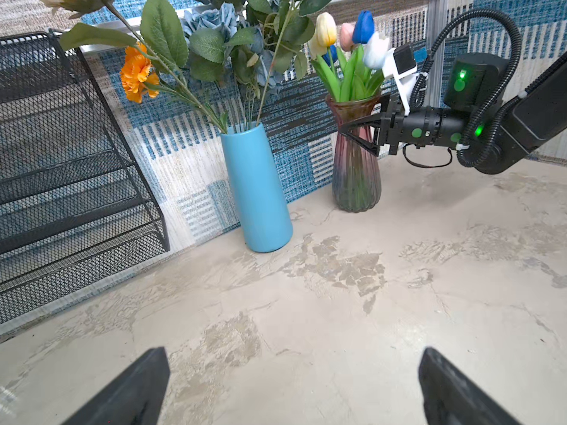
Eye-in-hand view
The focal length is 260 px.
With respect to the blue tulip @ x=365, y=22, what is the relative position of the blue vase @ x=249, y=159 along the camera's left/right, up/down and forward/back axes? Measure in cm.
left: 18.4 cm, down: 19.8 cm, forward: 1.3 cm
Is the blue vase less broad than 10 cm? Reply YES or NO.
YES
